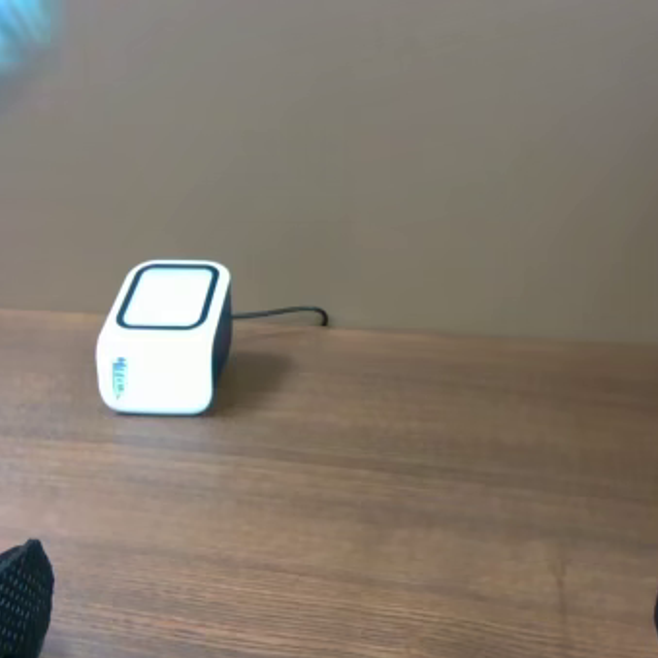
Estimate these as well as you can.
1. What's the remaining forward stroke to the white barcode scanner?
0.366 m.
2. Which way to the white barcode scanner from the tool tip, left or right?
Left.
